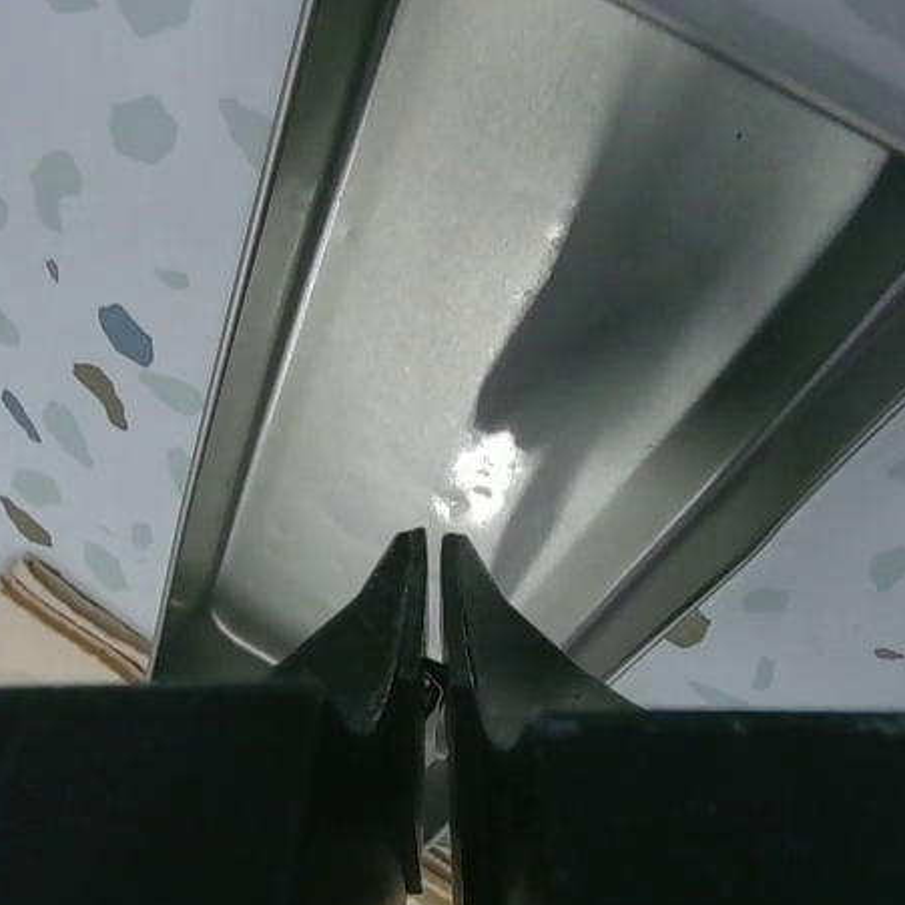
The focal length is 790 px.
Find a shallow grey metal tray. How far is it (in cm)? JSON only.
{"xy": [584, 291], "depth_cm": 13.2}
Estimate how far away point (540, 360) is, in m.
0.143
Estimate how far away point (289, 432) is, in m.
0.175
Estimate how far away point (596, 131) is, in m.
0.117
